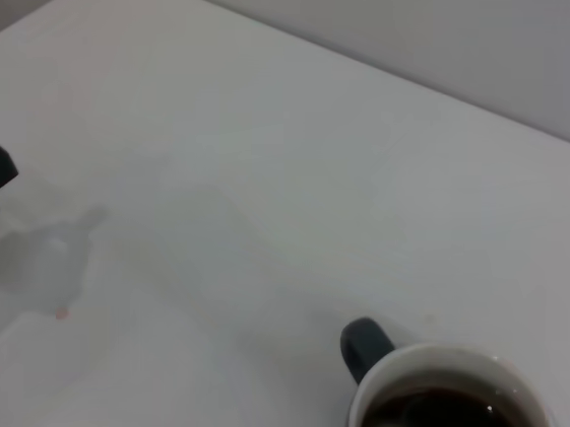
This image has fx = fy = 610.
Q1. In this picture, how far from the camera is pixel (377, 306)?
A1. 36.8 centimetres

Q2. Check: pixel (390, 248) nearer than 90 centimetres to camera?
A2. yes

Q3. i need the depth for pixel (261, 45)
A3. 55.5 centimetres

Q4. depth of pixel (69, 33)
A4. 60.5 centimetres

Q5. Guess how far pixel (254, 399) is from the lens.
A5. 34.0 centimetres

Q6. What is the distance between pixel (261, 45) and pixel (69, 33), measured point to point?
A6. 19.5 centimetres

